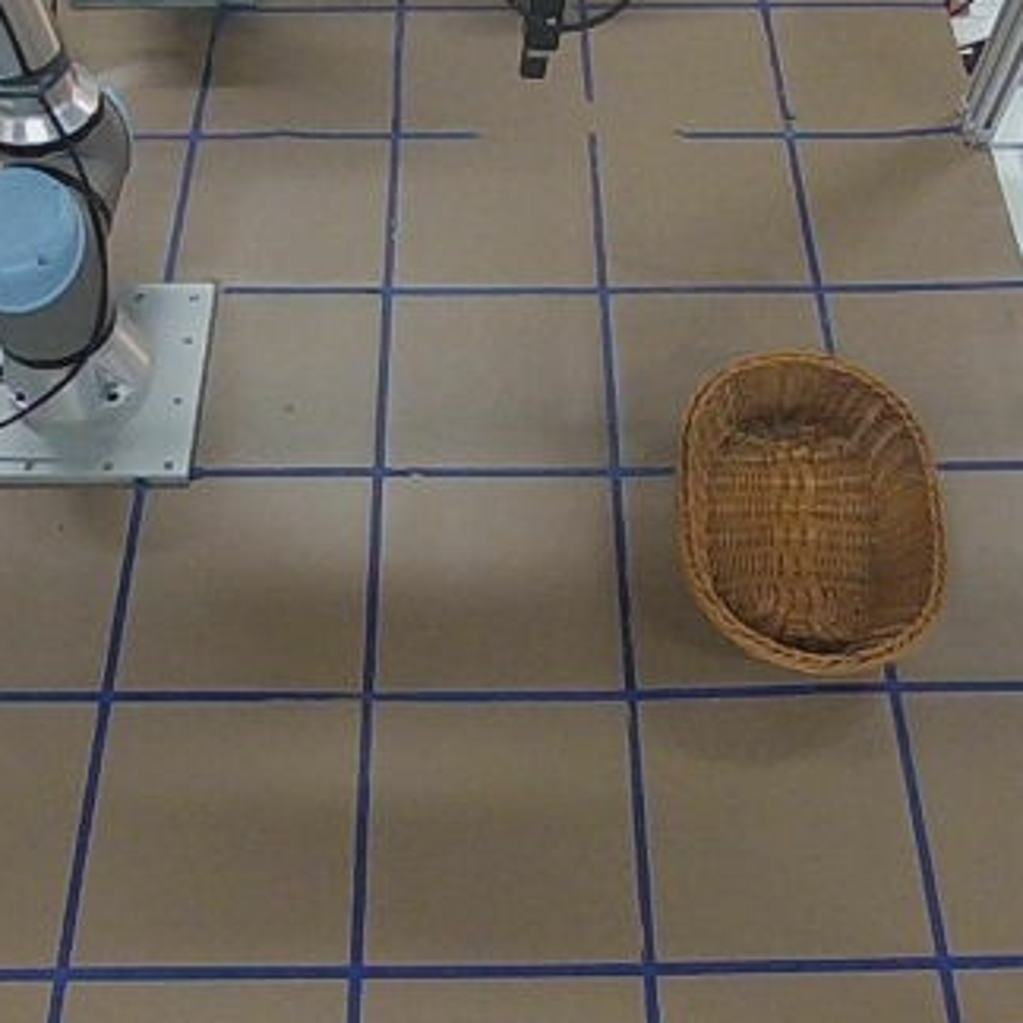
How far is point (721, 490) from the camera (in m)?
1.148
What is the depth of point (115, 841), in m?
1.002
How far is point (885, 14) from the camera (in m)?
1.529
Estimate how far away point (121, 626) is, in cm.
110.2
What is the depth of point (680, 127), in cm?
142.9
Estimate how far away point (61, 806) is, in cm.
101.4
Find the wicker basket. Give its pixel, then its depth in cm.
(813, 506), 113.9 cm
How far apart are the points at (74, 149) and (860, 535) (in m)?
0.825
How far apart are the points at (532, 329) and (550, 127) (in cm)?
31.8
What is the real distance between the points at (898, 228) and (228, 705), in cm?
91.5
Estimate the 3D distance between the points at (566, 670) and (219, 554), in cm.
35.8
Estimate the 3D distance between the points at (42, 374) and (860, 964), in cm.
91.2
